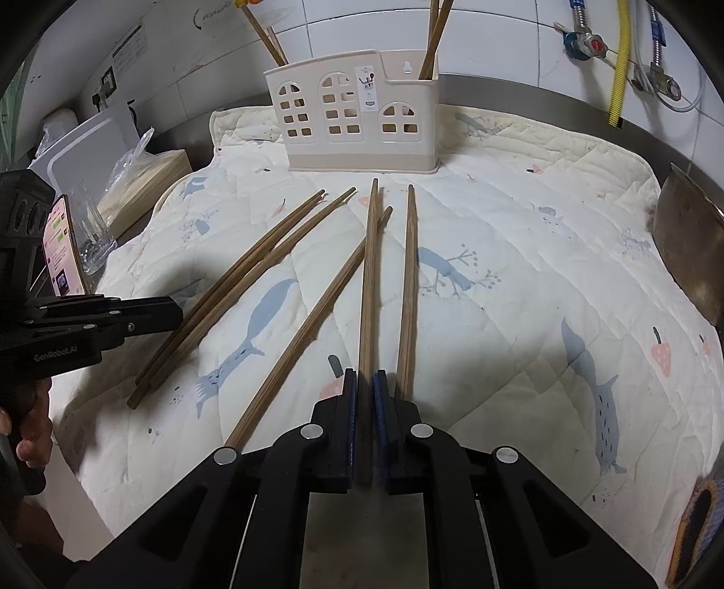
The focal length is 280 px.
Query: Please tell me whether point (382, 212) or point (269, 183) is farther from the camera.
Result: Farther: point (269, 183)
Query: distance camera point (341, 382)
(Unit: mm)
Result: Roughly 131mm from the viewpoint.
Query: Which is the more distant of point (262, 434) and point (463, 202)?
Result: The more distant is point (463, 202).
